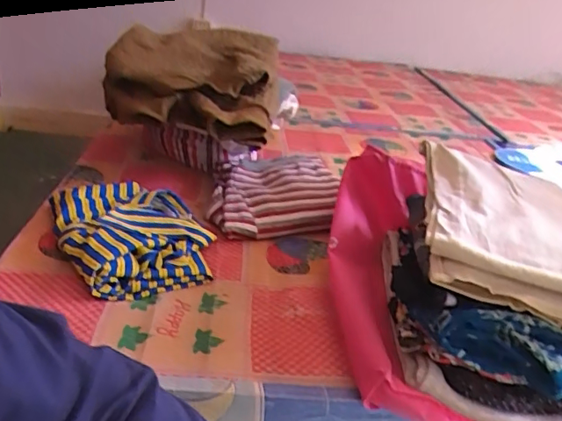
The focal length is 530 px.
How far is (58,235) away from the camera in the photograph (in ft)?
2.288

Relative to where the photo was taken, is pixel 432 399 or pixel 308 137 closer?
pixel 432 399

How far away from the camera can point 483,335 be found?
494 millimetres

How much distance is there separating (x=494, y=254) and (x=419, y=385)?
14.7cm

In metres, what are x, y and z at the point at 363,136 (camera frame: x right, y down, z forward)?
(0.190, -0.172, 1.224)

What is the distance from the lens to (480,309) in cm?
49.7

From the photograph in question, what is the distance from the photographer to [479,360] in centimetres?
50.0

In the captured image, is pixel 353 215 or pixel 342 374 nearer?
pixel 342 374

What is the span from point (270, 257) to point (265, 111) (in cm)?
23.5

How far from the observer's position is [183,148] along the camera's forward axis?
967 millimetres

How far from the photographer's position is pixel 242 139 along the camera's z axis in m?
0.831

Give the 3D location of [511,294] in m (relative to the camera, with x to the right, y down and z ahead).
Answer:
(0.214, 0.078, 0.493)

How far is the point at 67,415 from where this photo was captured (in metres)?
0.300

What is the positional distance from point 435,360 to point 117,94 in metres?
0.627

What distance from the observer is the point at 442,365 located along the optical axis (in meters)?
0.519

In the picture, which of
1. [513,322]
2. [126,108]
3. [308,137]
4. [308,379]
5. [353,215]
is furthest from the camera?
[308,137]

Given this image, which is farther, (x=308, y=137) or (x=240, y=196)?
(x=308, y=137)

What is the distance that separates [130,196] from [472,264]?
1.598ft

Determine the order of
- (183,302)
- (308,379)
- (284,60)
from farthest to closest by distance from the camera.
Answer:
(284,60) > (183,302) > (308,379)

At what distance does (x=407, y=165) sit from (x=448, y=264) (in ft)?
0.857

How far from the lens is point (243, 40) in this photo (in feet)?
3.226

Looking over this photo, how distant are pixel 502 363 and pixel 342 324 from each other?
184 mm

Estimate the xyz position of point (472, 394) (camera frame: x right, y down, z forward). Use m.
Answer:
(0.184, 0.176, 0.507)
